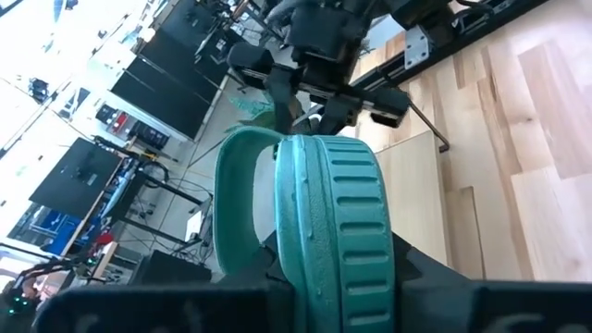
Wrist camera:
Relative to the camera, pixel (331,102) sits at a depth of 291 mm.
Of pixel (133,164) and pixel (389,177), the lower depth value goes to pixel (389,177).
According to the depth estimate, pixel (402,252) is 72 mm from the camera.
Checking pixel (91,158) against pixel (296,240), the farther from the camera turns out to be pixel (91,158).
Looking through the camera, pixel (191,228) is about 3448 mm away.
